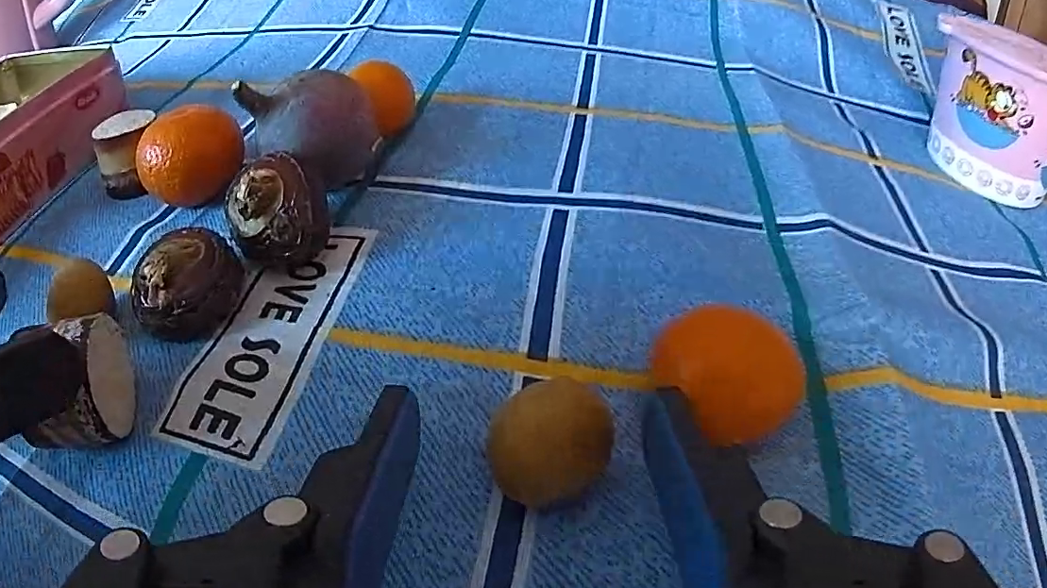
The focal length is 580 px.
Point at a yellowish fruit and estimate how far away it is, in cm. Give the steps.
Position in the image: (550, 442)
Endpoints: (488, 463), (614, 423)
Span in the image = √((614 − 488)² + (463 − 423)²) = 132 px
Physical span ≈ 2.8 cm
Distance from the camera = focal length × physical span / span in the image = 580 × 2.8 / 132 = 12.3 cm
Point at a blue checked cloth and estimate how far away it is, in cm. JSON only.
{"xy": [709, 186], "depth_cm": 22.1}
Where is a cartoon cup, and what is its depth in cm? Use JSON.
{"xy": [1005, 127], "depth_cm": 21.8}
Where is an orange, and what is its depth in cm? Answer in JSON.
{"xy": [727, 373], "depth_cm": 12.2}
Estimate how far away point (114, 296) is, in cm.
15.0
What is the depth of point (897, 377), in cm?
14.0
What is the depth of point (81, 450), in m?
0.114
